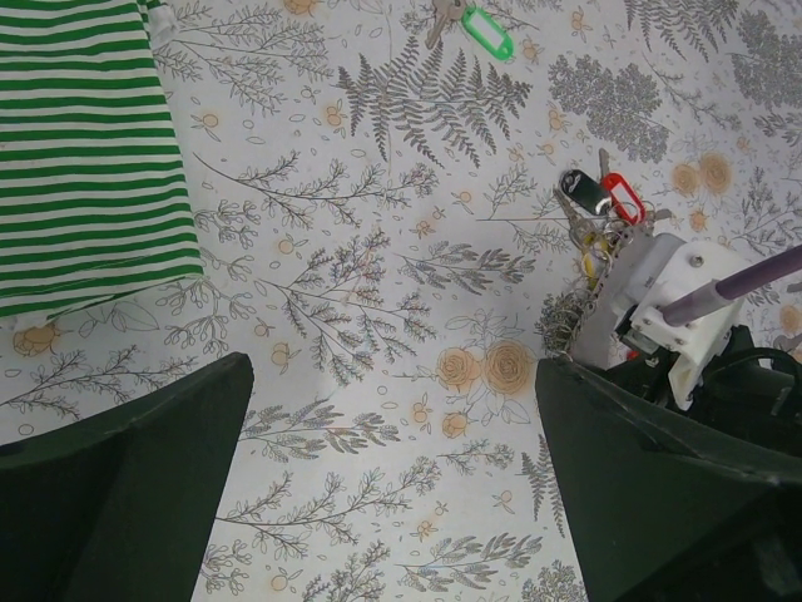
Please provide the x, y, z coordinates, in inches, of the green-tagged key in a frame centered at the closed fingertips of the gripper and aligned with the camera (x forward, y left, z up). (8.7, -2.4, 9.4)
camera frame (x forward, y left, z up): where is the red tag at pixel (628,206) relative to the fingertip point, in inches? (10.2, -7.6, 4.1)
